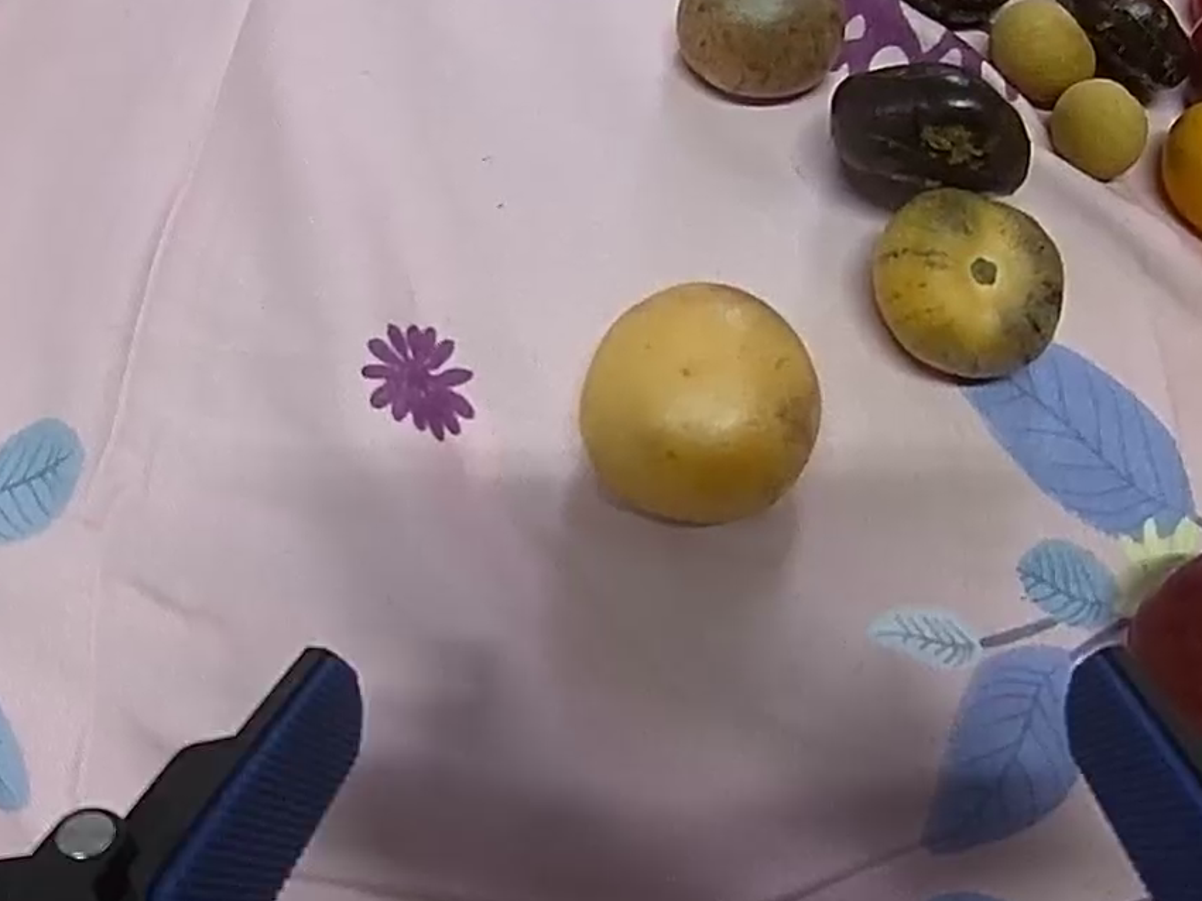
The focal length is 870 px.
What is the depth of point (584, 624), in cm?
16.6
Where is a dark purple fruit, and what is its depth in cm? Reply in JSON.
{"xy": [910, 130], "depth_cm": 17.0}
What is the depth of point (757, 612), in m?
0.17
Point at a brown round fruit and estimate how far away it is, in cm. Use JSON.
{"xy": [698, 410], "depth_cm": 15.4}
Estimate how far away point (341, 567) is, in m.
0.17
